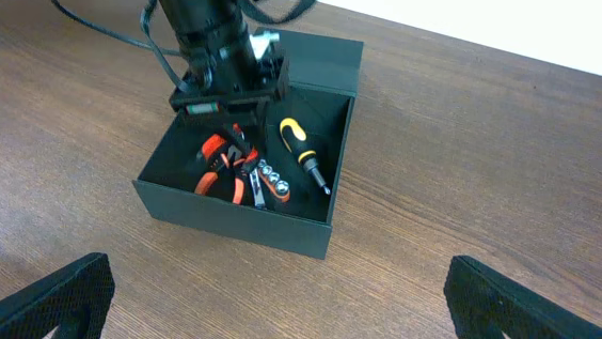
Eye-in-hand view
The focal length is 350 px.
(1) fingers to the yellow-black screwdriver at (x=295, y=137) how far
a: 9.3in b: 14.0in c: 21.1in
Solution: b: 14.0in
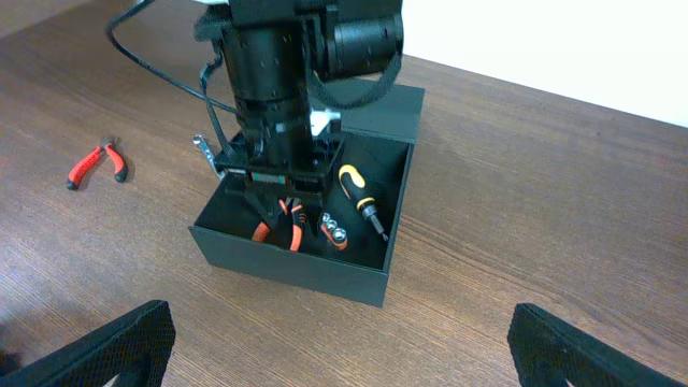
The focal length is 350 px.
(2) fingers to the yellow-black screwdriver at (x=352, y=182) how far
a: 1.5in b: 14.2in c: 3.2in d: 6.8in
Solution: b: 14.2in
